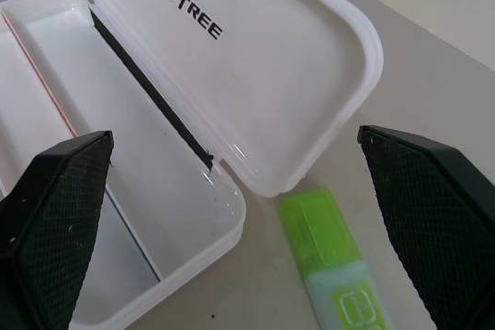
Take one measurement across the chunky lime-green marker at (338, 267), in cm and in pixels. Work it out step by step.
Physical size ≈ 2.6 cm
Opposite edges: (304, 281), (361, 258)
Size in pixels = √((361 − 304)² + (281 − 258)²) = 61 px
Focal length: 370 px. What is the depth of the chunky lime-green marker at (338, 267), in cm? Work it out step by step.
Depth = focal length × physical size / size in pixels = 370 × 2.6 / 61 = 15.8 cm
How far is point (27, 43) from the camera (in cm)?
23.2
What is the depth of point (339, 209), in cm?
16.6
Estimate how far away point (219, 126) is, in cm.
17.6
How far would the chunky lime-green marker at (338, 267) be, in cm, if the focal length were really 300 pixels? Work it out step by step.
Depth = focal length × physical size / size in pixels = 300 × 2.6 / 61 = 12.8 cm
